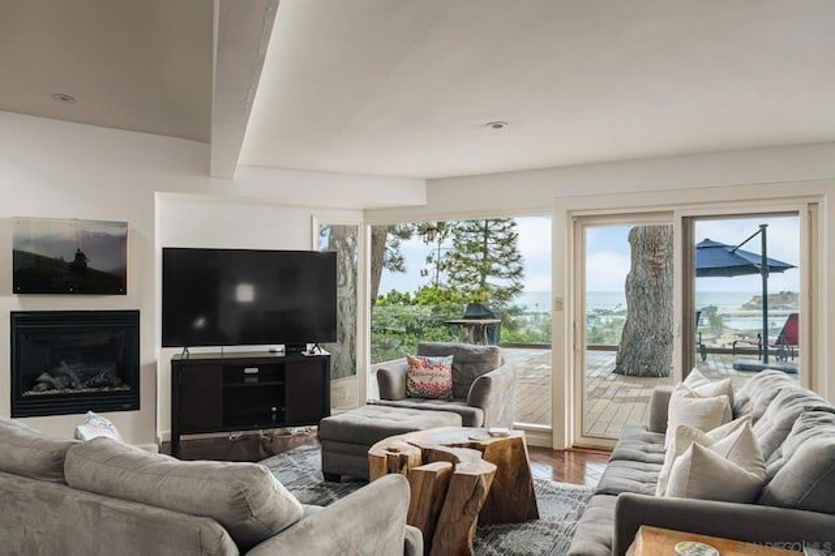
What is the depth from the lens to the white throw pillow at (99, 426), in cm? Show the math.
Edge pixels: (74, 433), (120, 434)
Physical span parallel to the image plane ≈ 17.8 cm
Span in pixels = √((120 − 74)² + (434 − 433)²) = 46 px
Focal length ≈ 620 px
Distance from the camera = focal length × physical span / span in pixels = 620 × 17.8 / 46 = 239.9 cm
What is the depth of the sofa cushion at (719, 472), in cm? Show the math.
Edge pixels: (669, 478), (764, 478)
Physical span parallel to the image plane ≈ 31.8 cm
Span in pixels = 764 − 669 = 95 px
Distance from the camera = focal length × physical span / span in pixels = 620 × 31.8 / 95 = 207.5 cm
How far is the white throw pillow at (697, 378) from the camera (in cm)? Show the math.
Edge pixels: (700, 371), (685, 386)
Physical span parallel to the image plane ≈ 13.1 cm
Span in pixels = √((700 − 685)² + (386 − 371)²) = 21 px
Distance from the camera = focal length × physical span / span in pixels = 620 × 13.1 / 21 = 386.8 cm
